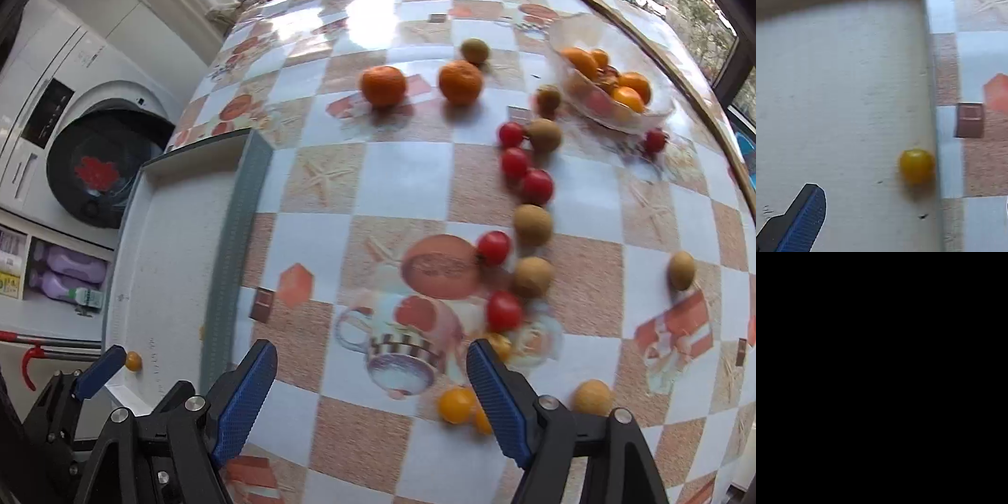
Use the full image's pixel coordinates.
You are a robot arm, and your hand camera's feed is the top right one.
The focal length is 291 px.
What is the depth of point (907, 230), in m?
0.170
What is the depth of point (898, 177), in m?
0.183
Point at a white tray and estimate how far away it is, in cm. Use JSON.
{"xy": [819, 71], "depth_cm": 22.1}
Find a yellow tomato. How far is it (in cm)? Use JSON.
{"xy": [916, 165], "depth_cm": 16.9}
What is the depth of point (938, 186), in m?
0.170
